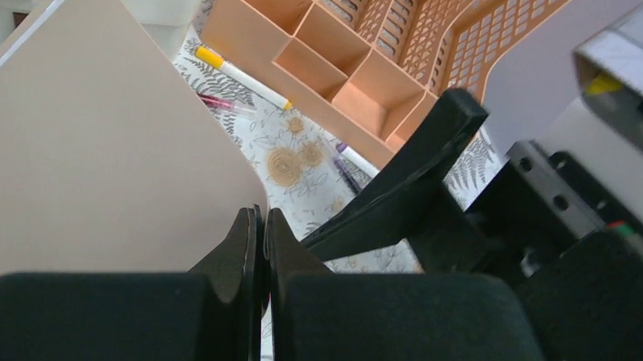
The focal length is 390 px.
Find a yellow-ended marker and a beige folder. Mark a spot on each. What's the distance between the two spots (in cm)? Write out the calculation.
Yellow-ended marker: pixel (205, 54), depth: about 42.6 cm
Beige folder: pixel (80, 172), depth: about 18.4 cm
Offset in the image plane: about 12.5 cm
Depth offset = 42.6 - 18.4 = 24.2 cm
Distance = sqrt(offset in the image plane^2 + depth offset^2) = sqrt(12.5^2 + 24.2^2) = 27.2 cm
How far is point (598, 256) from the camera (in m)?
0.129
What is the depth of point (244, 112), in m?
0.435
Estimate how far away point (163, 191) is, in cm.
17.3
